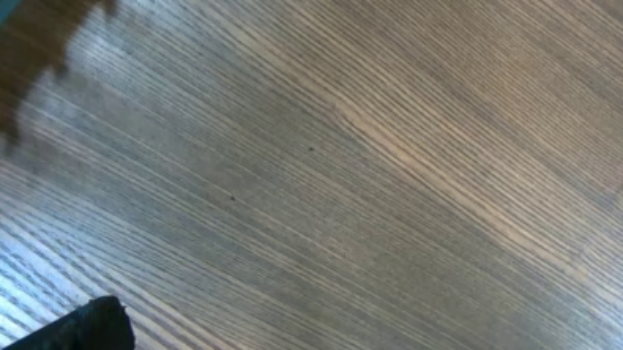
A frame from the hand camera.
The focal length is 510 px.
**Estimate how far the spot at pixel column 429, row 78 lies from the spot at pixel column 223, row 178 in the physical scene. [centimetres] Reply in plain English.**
Straight-line distance, the spot at pixel column 223, row 178 to the spot at pixel column 429, row 78: 11.7cm.

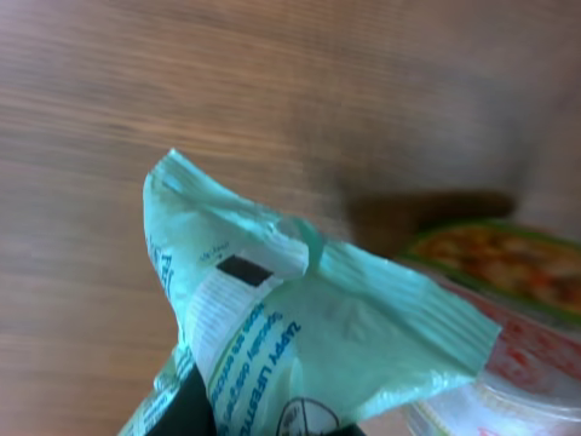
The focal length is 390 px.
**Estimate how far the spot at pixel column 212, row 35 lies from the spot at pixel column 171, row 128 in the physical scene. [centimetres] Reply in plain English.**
Straight-line distance, the spot at pixel column 171, row 128 to the spot at pixel column 212, row 35: 4.3cm.

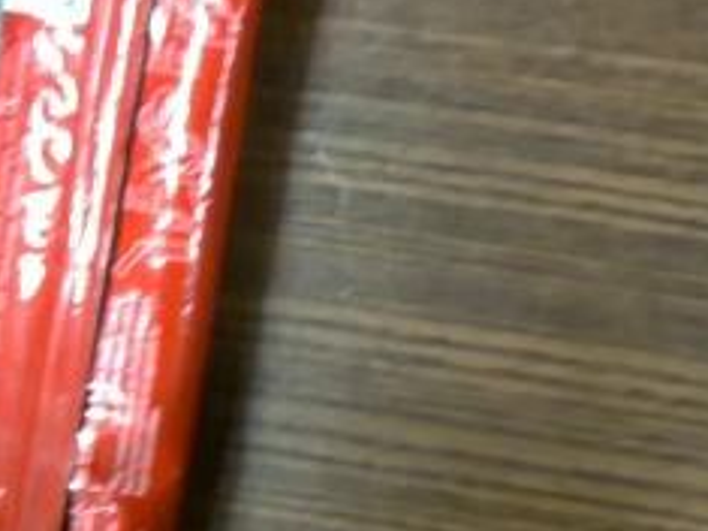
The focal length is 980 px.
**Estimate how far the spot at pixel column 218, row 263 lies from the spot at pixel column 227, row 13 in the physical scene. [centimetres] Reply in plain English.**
Straight-line distance, the spot at pixel column 227, row 13 to the spot at pixel column 218, row 263: 2.7cm.

